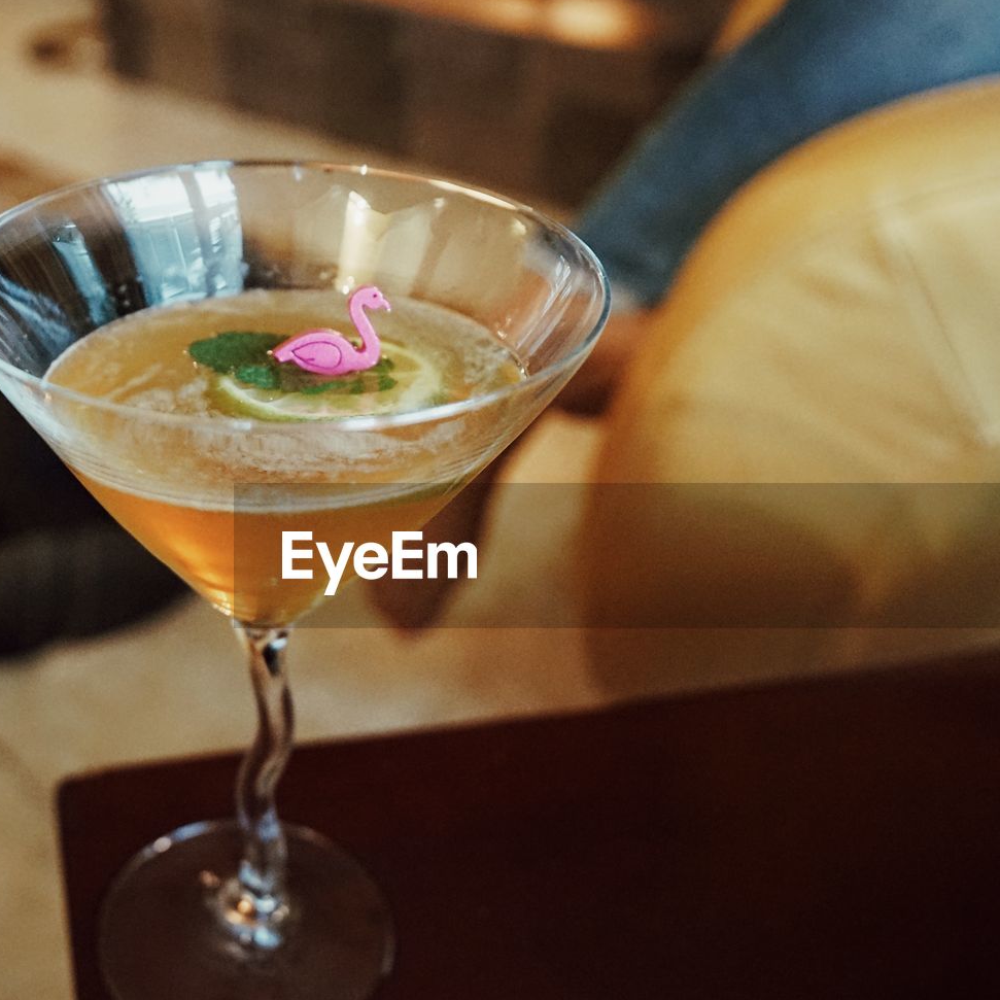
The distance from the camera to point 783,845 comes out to 0.409 m.
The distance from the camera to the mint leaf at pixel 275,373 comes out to 0.339 m.
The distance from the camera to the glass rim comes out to 0.318 m.
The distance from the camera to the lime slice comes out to 0.334 m.
